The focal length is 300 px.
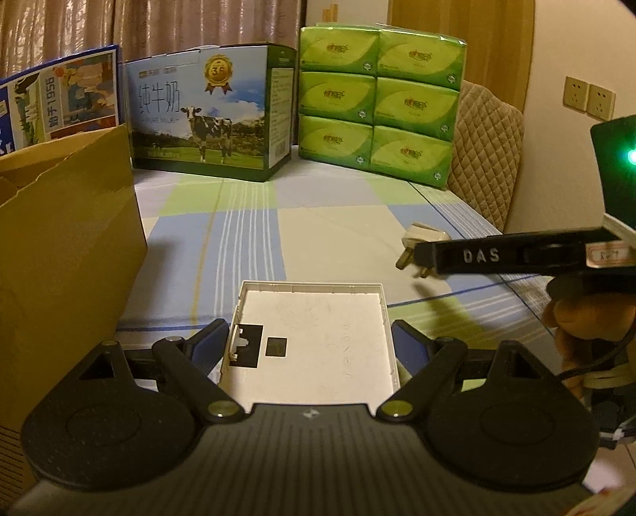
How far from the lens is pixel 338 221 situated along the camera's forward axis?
33.8cm

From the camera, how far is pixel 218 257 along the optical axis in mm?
268

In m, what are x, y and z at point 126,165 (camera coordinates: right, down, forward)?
(-0.155, -0.072, 0.207)

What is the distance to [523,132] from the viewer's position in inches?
24.22

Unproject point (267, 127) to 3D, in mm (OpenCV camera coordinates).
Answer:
(-60, -169, 377)

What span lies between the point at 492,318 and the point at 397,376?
151 millimetres

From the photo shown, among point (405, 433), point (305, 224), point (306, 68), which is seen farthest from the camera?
point (306, 68)

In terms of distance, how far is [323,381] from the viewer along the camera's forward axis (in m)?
0.13

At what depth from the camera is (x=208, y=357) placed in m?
0.11

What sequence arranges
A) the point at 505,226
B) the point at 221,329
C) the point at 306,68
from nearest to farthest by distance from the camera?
1. the point at 221,329
2. the point at 306,68
3. the point at 505,226

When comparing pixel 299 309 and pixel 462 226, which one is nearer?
pixel 299 309

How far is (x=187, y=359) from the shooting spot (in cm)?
8.0

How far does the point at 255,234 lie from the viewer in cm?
30.5

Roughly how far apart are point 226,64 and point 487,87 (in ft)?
2.17

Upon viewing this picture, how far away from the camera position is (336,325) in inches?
6.03

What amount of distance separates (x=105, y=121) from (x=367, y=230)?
0.39 meters

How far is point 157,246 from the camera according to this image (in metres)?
0.27

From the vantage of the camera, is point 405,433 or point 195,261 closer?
point 405,433

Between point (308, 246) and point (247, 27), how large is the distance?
4.032ft

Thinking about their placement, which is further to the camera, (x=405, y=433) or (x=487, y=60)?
(x=487, y=60)

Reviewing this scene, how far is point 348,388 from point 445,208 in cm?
34.2

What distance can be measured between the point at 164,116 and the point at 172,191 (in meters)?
0.13

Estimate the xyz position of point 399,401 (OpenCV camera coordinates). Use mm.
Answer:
(21, 36, 62)
